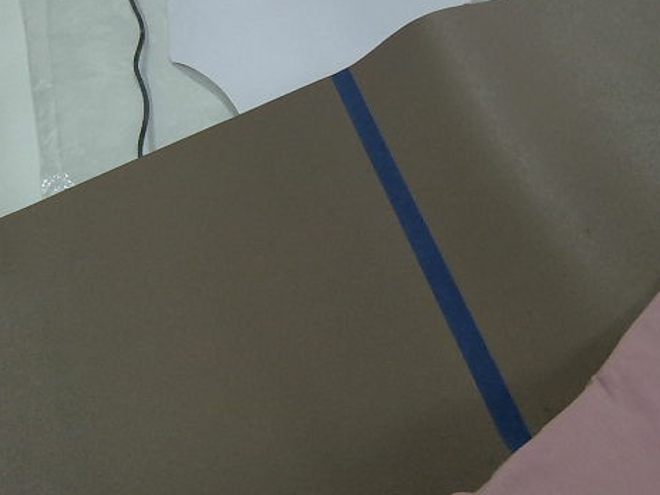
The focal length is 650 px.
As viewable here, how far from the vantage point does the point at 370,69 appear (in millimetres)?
326

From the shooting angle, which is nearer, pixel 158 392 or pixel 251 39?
pixel 158 392

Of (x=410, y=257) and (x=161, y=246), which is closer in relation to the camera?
(x=410, y=257)

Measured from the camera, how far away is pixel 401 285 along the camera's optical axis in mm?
274

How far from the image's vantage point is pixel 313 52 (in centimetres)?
47.5

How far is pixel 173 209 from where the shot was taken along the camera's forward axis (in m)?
0.320

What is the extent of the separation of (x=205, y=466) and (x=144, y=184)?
0.145 meters

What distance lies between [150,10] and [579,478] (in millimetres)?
483

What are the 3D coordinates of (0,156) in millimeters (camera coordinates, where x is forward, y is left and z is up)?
(511, 255, 70)

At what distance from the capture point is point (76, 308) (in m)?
0.309

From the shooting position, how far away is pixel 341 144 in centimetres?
31.3

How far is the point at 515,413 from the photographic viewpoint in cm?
24.1

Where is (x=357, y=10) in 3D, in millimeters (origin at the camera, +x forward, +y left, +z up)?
(482, -21, 177)

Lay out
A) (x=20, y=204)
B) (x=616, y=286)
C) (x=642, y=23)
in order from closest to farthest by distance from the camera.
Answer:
(x=616, y=286), (x=642, y=23), (x=20, y=204)

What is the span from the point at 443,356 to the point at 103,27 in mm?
435

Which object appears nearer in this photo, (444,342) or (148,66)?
(444,342)

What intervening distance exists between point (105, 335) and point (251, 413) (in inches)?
3.22

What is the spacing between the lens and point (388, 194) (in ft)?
0.964

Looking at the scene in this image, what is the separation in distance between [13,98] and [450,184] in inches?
16.12

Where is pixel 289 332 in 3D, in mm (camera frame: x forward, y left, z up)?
(277, 17, -36)

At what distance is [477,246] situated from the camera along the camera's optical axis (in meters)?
0.273

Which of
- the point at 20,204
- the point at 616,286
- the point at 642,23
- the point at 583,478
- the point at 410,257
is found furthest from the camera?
the point at 20,204

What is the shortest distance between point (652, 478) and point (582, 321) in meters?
0.060
